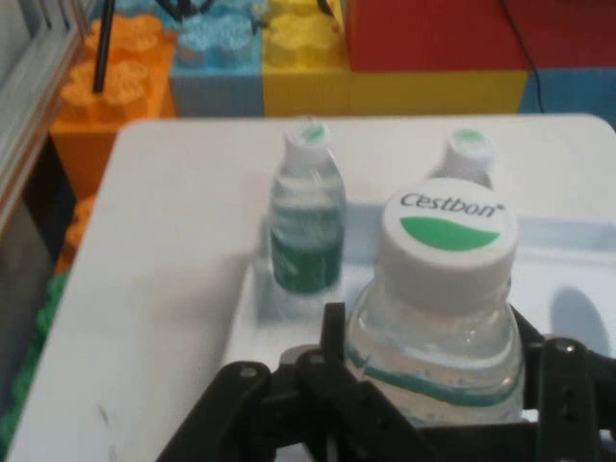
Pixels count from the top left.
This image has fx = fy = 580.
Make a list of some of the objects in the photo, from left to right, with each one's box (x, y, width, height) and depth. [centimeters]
1. orange toy block: [51, 15, 124, 185], 85.0 cm
2. blue toy block: [169, 13, 95, 103], 95.1 cm
3. white plastic tray: [222, 203, 394, 168], 45.6 cm
4. yellow toy block: [262, 0, 88, 116], 95.7 cm
5. red toy block: [346, 0, 182, 71], 91.4 cm
6. yellow toy block: [349, 70, 178, 46], 98.9 cm
7. red toy block: [508, 0, 108, 68], 92.2 cm
8. blue toy block: [519, 67, 97, 58], 99.9 cm

